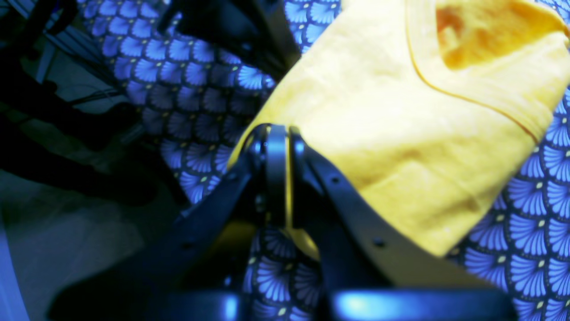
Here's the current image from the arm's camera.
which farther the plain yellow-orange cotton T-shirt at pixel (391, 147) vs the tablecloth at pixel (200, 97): tablecloth
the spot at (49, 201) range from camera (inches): 40.4
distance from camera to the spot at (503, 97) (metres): 0.114
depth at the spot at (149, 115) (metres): 0.222
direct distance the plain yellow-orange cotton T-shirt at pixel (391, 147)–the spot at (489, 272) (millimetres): 118
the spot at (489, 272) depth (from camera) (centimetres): 15.6
